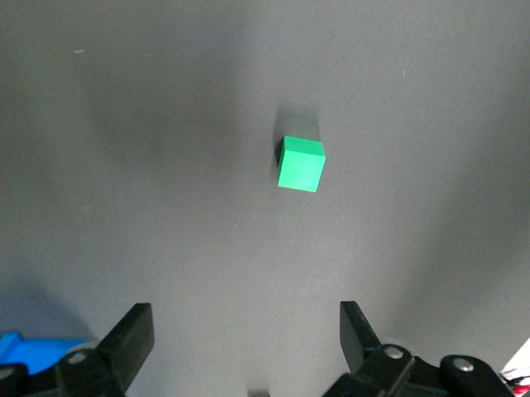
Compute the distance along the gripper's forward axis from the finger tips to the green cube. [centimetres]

11.0 centimeters

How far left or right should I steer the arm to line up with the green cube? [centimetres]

right: 3.9 centimeters

